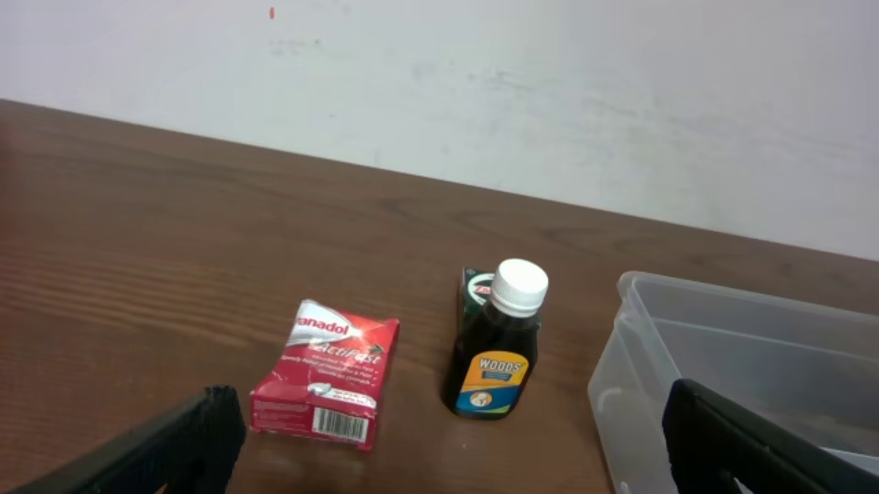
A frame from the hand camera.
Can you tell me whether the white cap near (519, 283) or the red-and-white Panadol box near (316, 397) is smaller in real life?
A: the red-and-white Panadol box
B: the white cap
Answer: B: the white cap
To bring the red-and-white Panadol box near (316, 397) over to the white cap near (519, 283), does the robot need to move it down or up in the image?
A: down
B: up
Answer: B: up
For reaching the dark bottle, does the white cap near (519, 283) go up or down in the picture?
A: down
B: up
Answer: A: down
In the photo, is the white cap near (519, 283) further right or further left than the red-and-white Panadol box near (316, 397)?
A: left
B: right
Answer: B: right
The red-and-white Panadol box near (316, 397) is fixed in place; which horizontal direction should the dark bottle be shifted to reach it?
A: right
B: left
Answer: B: left
